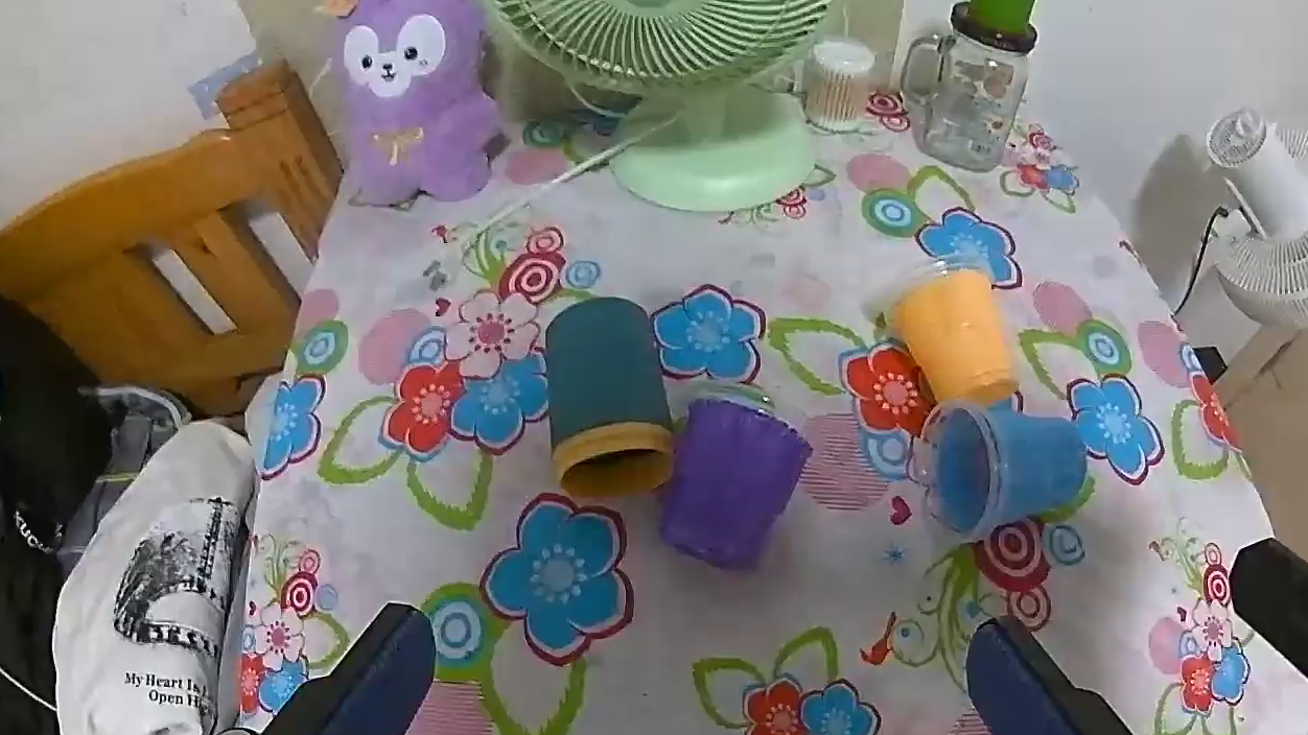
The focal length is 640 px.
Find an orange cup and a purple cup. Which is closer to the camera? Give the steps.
Orange cup: pixel (942, 313), depth ~ 35.8 cm
Purple cup: pixel (740, 464), depth ~ 31.3 cm
Depths: 31.3 < 35.8
Closer: purple cup
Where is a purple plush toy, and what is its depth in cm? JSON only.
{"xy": [420, 115], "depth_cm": 43.5}
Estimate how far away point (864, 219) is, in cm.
47.8
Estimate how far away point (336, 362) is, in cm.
42.6
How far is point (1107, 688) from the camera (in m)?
0.297
